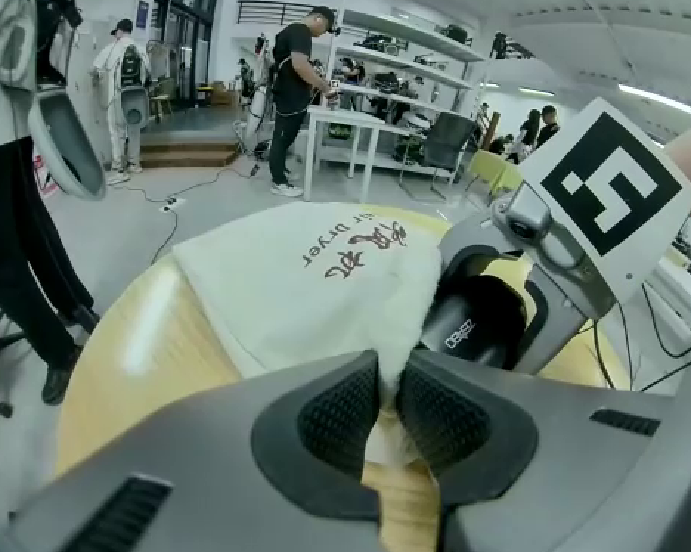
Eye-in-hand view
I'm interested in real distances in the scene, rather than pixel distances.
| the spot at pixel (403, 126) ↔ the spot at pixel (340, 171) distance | 4 feet. |
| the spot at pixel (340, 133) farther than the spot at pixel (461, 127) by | 4 feet. |
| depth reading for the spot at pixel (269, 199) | 6 feet. |
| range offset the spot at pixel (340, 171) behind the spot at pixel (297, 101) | 4 feet. |
